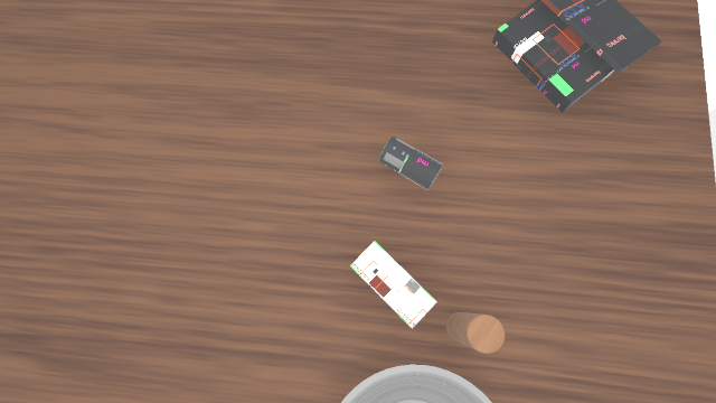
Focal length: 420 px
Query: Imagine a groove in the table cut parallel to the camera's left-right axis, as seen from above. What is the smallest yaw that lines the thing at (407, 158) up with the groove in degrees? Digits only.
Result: 33
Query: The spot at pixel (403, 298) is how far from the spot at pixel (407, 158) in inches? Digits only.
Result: 4.5
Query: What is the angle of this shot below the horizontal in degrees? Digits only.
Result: 76
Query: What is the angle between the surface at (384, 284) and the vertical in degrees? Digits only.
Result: 90
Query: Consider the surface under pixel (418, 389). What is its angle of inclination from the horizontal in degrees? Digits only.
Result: 52
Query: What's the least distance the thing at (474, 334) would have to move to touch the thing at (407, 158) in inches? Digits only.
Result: 4.1
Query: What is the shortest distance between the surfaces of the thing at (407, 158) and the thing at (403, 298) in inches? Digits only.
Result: 2.5
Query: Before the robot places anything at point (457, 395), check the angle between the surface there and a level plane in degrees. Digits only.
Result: 56
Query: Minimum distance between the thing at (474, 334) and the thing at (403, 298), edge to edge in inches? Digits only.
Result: 0.7
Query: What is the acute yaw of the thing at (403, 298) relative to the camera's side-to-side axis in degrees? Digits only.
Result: 45
